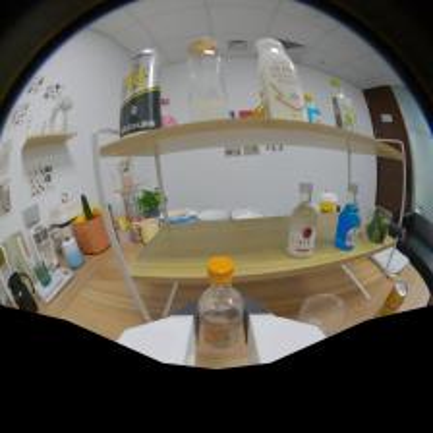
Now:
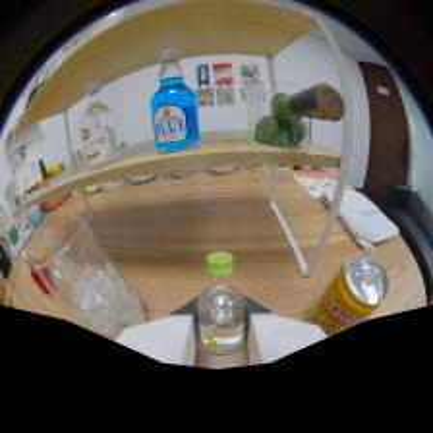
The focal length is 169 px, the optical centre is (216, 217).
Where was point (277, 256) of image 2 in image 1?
[354, 293]
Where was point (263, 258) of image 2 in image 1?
[348, 296]
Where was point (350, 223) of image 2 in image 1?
[383, 265]
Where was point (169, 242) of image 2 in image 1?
[289, 299]
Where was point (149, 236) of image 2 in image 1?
[270, 296]
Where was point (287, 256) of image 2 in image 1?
[358, 292]
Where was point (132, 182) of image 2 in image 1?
hidden
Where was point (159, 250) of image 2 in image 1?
[286, 305]
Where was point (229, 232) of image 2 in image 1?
[324, 285]
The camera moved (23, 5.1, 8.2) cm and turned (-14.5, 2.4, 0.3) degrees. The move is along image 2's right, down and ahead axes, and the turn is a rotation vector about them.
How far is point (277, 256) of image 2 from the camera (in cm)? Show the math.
In image 1: (354, 293)
Lens distortion: too large to triangulate
Depth by eye ≈ 23.4 cm
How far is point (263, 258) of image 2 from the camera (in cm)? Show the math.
In image 1: (348, 296)
Lens distortion: too large to triangulate
Depth by eye ≈ 23.4 cm
